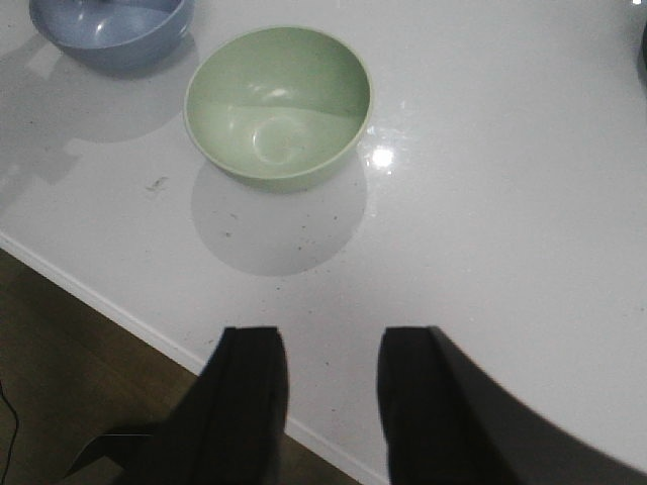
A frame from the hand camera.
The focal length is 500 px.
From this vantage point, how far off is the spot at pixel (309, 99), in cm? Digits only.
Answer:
40.2
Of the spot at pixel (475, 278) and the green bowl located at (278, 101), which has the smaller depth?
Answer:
spot at pixel (475, 278)
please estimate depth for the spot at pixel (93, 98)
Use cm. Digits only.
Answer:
43.7
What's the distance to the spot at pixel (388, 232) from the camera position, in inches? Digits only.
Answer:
14.5
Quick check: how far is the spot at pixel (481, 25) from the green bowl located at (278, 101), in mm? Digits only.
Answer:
201
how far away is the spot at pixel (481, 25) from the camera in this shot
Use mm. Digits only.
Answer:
452
